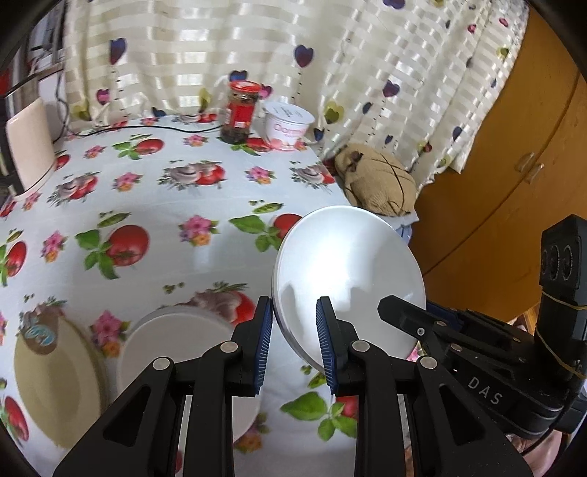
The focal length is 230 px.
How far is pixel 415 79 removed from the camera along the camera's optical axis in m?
0.52

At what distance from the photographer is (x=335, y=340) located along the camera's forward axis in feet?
0.27

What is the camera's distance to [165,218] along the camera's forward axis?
28.6 centimetres

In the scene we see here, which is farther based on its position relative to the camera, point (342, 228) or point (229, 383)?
point (342, 228)

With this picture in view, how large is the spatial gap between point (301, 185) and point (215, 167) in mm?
165

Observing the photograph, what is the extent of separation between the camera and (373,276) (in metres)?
0.17

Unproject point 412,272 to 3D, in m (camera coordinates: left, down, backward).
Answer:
(-0.092, 0.019, -0.155)

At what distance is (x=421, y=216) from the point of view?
0.92 meters

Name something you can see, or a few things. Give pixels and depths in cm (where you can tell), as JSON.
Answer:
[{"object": "table", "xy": [165, 206], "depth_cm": 29.8}, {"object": "plate", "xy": [55, 382]}]

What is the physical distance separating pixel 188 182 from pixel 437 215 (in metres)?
0.96

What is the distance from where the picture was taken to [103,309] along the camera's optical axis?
187mm

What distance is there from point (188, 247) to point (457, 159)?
0.96 meters

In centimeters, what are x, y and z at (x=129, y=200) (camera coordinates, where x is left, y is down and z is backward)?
(25.3, -7.2, -28.1)

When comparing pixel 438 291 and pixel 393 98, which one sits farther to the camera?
pixel 438 291

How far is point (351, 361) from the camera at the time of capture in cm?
7.4

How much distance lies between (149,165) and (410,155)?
89.4 cm

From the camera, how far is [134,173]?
315mm

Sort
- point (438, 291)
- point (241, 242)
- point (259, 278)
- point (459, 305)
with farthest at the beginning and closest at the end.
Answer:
1. point (438, 291)
2. point (459, 305)
3. point (241, 242)
4. point (259, 278)
